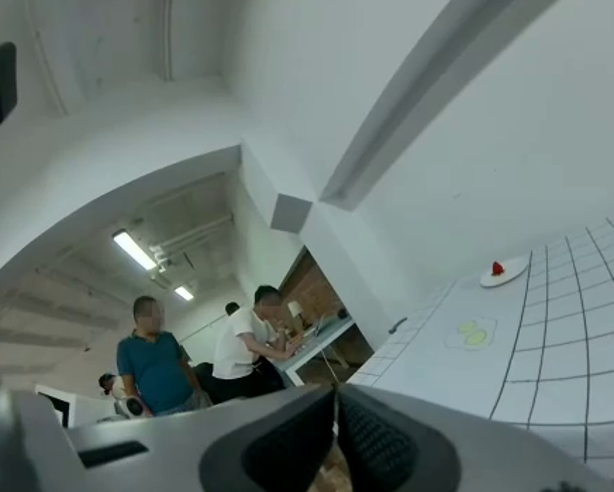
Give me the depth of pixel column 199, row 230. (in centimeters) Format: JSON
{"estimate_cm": 257.8}
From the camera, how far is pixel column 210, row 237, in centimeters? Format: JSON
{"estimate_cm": 308.4}
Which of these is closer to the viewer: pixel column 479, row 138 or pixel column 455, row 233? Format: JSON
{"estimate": "pixel column 479, row 138"}
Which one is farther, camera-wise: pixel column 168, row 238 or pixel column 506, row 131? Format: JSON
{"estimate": "pixel column 168, row 238"}
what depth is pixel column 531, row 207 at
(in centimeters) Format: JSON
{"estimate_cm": 40.5}
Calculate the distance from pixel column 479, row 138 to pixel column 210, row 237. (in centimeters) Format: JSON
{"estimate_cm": 323.5}
